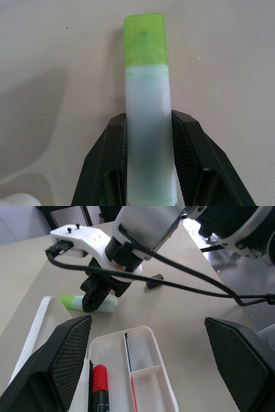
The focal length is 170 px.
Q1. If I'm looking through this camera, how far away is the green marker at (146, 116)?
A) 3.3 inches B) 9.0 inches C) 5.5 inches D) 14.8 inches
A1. A

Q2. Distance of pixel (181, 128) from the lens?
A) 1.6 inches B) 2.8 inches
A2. B

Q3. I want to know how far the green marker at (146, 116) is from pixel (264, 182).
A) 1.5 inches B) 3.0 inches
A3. B

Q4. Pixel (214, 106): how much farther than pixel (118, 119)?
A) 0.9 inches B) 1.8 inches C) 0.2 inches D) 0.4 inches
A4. A

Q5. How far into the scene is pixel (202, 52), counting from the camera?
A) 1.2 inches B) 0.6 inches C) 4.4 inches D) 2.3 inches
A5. C

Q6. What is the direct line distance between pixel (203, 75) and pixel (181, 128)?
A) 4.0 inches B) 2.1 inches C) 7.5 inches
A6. B

